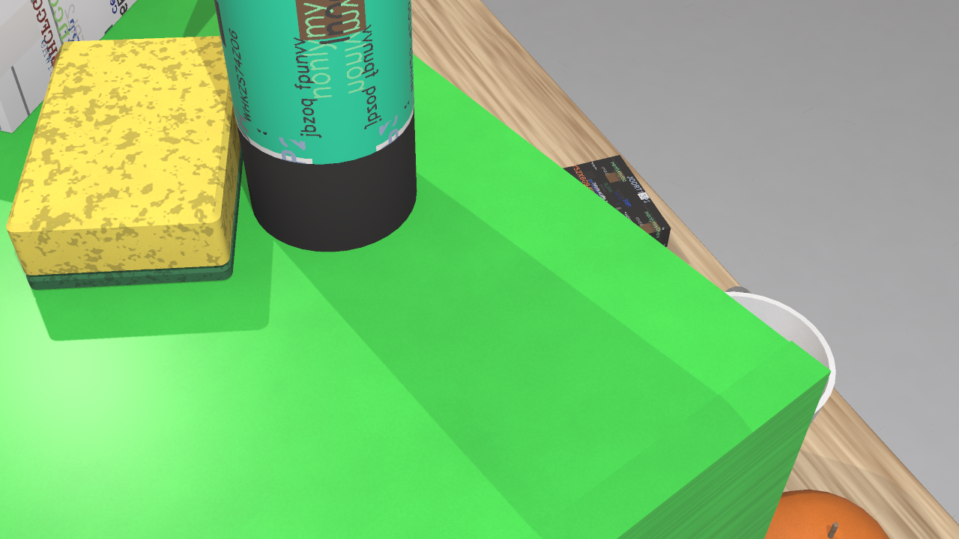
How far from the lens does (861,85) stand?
215.2 centimetres

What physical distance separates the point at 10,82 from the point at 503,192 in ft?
0.622

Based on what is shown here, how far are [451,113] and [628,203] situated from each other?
0.317 meters

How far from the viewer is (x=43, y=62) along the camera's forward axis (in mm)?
428

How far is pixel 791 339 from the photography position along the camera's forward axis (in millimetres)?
576

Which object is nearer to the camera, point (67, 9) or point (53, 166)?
point (53, 166)

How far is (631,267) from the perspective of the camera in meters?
0.377

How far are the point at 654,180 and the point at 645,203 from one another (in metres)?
1.238

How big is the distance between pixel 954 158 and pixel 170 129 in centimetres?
190.2

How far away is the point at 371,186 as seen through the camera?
14.34 inches

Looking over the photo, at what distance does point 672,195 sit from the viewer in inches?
75.64

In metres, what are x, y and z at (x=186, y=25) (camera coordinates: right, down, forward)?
(-0.126, -0.105, 0.472)

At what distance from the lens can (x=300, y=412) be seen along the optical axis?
33.2cm

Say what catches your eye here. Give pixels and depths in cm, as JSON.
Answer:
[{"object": "sponge", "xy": [131, 168], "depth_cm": 36.3}]

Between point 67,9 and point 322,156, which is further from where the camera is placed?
point 67,9

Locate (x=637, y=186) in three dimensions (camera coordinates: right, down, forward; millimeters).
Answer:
(107, -57, 743)

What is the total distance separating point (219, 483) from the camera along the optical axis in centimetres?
31.4

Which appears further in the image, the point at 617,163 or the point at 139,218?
the point at 617,163
